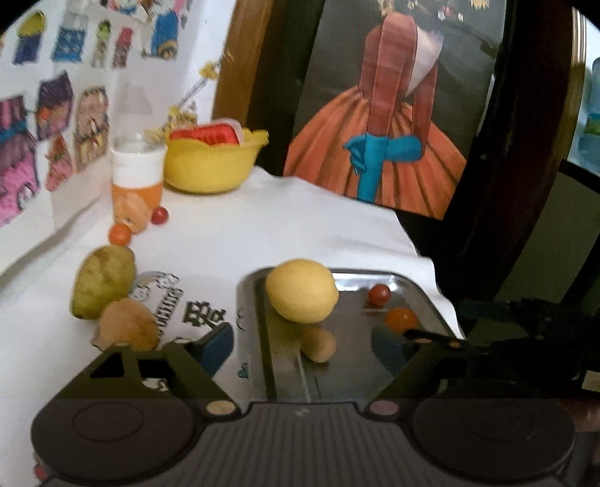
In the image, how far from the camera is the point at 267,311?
254 millimetres

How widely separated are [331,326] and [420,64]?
823 millimetres

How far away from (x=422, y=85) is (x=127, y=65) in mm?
781

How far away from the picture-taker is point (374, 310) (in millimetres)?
289

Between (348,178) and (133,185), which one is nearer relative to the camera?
(133,185)

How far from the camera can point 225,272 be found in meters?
0.294

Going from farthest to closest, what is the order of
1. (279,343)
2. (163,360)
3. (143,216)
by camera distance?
(143,216), (279,343), (163,360)

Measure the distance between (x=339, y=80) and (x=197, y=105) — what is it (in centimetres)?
40.8

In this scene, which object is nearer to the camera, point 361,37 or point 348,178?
point 361,37

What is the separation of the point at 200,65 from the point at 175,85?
0.280 feet

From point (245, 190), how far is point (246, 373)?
377 millimetres

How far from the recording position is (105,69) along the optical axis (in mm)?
219

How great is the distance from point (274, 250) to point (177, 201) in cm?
19.1

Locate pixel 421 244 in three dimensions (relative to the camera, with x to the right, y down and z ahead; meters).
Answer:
(0.452, -0.062, 0.992)

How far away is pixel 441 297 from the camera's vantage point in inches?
13.39

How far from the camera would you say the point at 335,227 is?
448 mm

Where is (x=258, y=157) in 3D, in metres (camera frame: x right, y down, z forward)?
(-0.131, -0.311, 0.799)

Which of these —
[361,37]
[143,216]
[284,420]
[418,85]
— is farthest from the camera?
[418,85]

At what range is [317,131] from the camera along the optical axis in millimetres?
757

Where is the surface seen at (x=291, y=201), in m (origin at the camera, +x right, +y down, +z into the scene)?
(-0.019, -0.107, 0.499)

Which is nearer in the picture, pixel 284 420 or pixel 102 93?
pixel 284 420

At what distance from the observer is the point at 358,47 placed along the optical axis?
611 mm

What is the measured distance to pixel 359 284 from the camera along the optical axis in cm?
31.5
